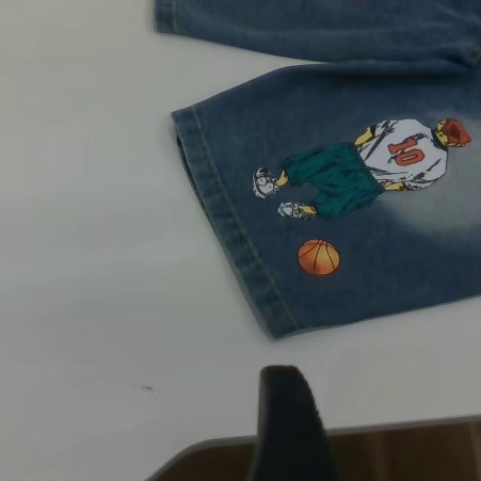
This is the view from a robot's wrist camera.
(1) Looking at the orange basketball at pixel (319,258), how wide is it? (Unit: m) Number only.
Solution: 0.024
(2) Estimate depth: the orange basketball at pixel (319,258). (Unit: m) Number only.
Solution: 0.399
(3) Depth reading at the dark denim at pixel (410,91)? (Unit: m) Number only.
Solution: 0.463
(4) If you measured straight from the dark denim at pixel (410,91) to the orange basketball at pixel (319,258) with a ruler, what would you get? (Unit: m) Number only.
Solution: 0.155
